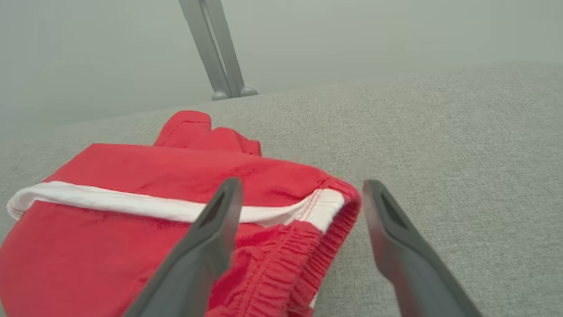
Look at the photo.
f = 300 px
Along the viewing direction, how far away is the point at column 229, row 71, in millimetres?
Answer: Its depth is about 699 millimetres.
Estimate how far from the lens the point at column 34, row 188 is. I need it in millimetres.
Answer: Maybe 236 millimetres.
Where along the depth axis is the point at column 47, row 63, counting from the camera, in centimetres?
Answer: It's 67.7 centimetres away.
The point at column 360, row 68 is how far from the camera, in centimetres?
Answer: 68.8 centimetres or so.
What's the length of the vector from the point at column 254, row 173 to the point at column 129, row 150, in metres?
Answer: Estimated: 0.109 metres.
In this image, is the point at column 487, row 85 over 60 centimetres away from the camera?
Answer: Nope
